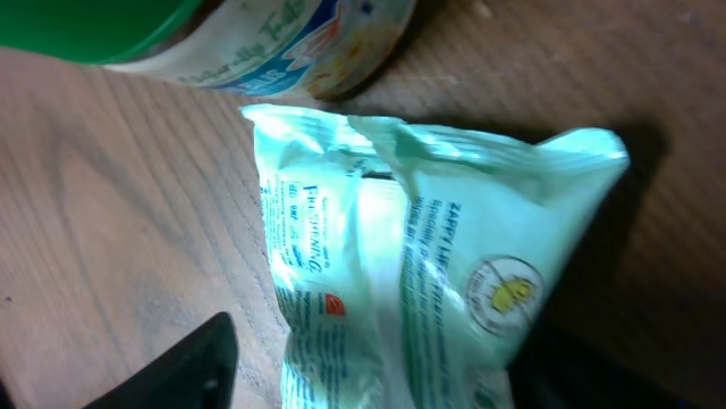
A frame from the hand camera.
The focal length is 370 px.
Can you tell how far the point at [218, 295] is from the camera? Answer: Roughly 14.0 centimeters.
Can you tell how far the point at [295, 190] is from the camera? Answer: Roughly 7.9 centimeters.
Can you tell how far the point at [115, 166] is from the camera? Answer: Roughly 15.6 centimeters.
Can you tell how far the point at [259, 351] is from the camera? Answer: Roughly 13.5 centimeters.
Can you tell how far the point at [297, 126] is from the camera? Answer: Roughly 8.6 centimeters.
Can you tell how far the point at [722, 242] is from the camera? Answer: Roughly 7.7 centimeters.
